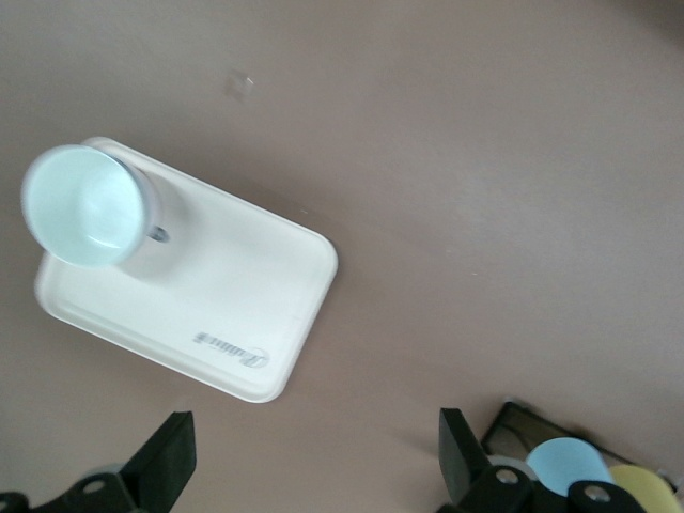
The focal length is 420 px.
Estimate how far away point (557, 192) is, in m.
0.440
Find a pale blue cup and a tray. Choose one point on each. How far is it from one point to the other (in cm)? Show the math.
Pale blue cup: at (83, 204), depth: about 44.4 cm
Tray: at (246, 310), depth: about 47.9 cm
Difference in the image plane: about 20.5 cm
Depth difference = 47.9 - 44.4 = 3.5 cm
Straight-line distance = sqrt(difference in the image plane^2 + depth difference^2) = sqrt(20.5^2 + 3.5^2) = 20.8 cm
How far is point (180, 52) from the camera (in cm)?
42.9
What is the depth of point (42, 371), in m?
0.506
